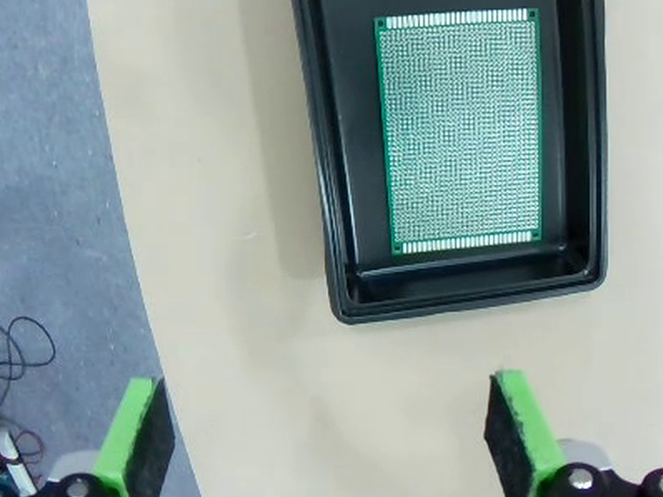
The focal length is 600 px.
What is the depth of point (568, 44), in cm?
26.4
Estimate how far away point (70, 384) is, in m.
1.391
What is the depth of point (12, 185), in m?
1.224
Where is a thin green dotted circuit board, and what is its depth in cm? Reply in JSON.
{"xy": [458, 70], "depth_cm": 27.8}
